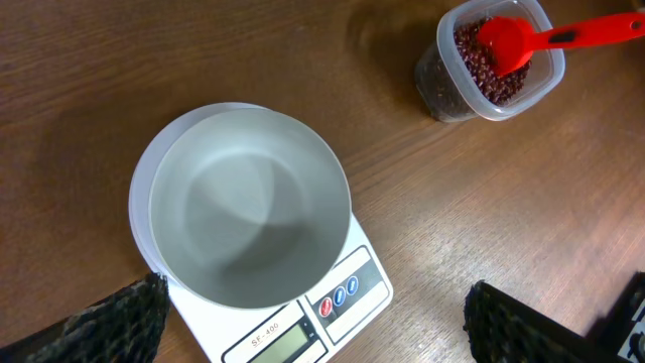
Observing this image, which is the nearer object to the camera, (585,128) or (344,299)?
(344,299)

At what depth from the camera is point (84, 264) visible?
22.6 centimetres

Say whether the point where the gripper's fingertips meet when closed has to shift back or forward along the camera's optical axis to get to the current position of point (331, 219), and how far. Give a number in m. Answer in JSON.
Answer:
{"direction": "forward", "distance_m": 0.131}

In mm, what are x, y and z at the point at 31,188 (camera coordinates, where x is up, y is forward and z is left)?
(-4, 223, 200)

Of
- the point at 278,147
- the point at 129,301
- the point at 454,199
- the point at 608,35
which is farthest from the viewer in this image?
the point at 454,199

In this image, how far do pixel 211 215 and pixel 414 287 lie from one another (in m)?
0.211

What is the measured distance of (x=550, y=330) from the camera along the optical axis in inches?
2.66

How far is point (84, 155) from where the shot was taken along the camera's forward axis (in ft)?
0.779

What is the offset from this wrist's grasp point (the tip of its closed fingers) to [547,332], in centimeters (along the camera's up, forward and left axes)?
(0.2, -2.8, -4.8)

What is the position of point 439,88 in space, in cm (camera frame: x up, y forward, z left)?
(9.6, 33.4, -12.0)

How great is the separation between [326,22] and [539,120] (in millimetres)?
318

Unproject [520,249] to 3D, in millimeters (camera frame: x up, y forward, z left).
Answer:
(-80, 385, -235)

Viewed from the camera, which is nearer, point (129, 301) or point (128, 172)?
point (129, 301)

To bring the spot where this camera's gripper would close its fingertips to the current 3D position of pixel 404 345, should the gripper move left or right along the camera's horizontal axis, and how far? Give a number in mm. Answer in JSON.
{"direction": "right", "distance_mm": 79}

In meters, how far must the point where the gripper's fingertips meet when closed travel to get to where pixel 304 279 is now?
0.114

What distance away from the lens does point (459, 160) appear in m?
0.372

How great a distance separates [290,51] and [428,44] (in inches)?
6.90

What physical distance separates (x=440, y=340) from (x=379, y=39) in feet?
1.051

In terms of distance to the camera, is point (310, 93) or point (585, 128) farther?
point (585, 128)

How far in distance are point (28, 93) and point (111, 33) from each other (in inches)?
2.91

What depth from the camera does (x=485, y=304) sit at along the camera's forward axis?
0.090 meters

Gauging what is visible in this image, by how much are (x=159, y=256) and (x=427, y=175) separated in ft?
0.896

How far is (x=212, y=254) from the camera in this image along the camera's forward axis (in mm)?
219

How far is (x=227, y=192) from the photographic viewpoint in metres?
0.230

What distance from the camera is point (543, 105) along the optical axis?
1.469 ft

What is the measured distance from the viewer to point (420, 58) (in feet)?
1.168

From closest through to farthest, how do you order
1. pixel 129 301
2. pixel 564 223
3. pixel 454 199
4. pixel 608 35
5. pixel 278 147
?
pixel 129 301, pixel 278 147, pixel 608 35, pixel 454 199, pixel 564 223
